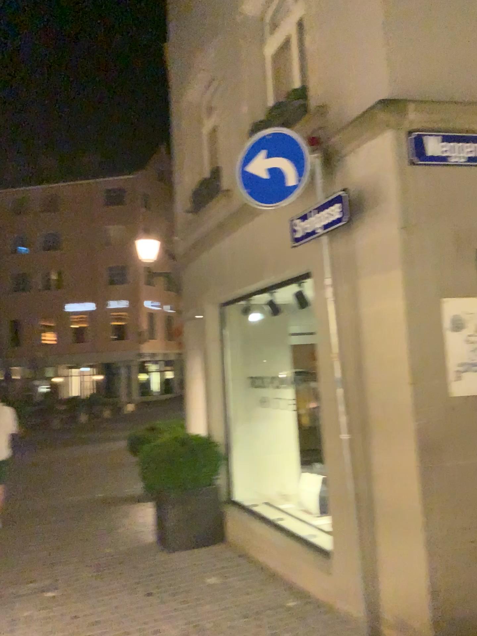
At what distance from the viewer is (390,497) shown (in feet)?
10.7

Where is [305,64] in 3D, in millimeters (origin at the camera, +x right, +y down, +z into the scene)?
(562, -2034, 4383)

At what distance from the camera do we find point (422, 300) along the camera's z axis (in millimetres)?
3059

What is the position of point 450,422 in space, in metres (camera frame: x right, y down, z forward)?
(1.16, 0.61, 2.90)

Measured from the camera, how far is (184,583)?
14.3ft

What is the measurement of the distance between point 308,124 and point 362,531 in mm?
2972

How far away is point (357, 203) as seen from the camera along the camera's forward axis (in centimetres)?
337

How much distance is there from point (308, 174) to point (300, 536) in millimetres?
2968

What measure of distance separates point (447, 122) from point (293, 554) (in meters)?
3.46

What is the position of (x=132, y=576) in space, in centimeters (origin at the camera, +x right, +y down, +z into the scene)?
(-92, 230, 461)

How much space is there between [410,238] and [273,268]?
5.77 feet

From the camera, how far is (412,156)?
3178 millimetres

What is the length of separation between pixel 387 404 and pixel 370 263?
2.91 feet

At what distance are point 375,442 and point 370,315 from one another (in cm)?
80

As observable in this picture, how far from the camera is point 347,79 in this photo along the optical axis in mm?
3715

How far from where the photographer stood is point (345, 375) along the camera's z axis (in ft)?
11.0

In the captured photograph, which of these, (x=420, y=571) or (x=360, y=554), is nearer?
(x=420, y=571)

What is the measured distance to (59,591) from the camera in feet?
14.4

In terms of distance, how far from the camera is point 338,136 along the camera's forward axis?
3545 mm
